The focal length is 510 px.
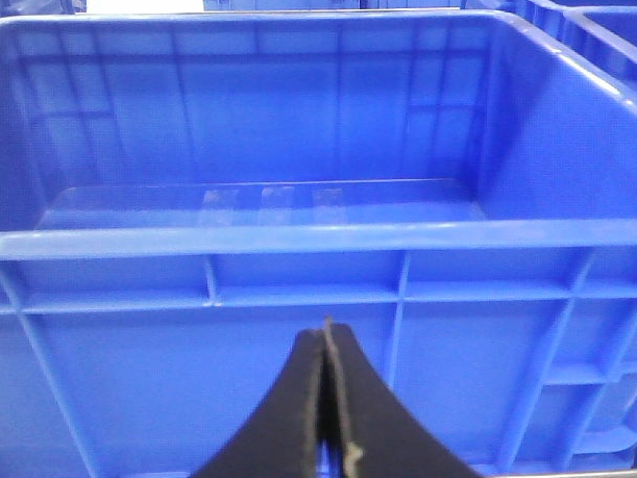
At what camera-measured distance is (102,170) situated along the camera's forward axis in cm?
47.2

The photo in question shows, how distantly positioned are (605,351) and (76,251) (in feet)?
0.650

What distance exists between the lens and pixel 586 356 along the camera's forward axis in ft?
0.684

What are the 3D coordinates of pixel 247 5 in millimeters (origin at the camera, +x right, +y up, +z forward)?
(-134, 443, 964)

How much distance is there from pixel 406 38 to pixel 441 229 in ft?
0.987

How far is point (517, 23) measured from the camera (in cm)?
38.1

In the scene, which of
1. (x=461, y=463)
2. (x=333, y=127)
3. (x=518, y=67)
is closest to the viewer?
(x=461, y=463)

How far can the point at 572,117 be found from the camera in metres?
0.295

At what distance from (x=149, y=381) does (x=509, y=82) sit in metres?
0.332

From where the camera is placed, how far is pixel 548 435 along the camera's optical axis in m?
0.241

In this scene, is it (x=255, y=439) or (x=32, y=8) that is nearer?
(x=255, y=439)

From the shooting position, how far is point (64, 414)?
21.0 centimetres

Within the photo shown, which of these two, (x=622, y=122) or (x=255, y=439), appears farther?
(x=622, y=122)

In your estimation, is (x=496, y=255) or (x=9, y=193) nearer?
(x=496, y=255)

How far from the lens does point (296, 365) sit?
9.5cm

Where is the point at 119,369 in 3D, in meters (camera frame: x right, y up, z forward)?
(-0.078, -0.051, 0.203)

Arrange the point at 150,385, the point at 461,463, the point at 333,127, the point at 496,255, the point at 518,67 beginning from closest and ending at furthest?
the point at 461,463 < the point at 496,255 < the point at 150,385 < the point at 518,67 < the point at 333,127

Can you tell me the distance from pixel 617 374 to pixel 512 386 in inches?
1.61

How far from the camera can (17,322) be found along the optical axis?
0.182 metres

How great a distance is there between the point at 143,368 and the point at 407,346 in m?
0.104

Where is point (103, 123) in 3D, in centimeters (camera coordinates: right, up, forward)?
(-18.7, 10.1, 44.6)

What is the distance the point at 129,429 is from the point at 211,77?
0.965 feet

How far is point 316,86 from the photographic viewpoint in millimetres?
435
